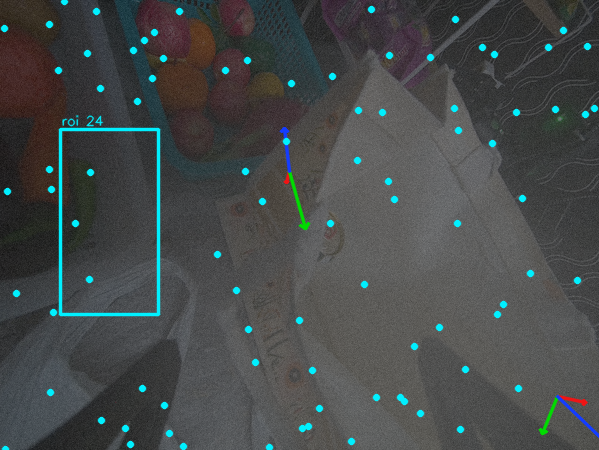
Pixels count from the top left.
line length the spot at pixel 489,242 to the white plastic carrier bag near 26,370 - 38.3 cm
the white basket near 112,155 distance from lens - 23.4 cm
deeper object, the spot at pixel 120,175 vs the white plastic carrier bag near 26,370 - the spot at pixel 120,175
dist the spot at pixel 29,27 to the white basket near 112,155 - 17.0 cm
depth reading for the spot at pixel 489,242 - 25.7 cm
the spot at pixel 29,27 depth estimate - 25.2 cm
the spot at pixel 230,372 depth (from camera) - 31.2 cm
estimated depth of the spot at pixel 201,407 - 28.8 cm
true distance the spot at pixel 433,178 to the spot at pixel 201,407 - 33.3 cm
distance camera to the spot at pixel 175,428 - 27.3 cm
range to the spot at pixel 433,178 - 24.0 cm
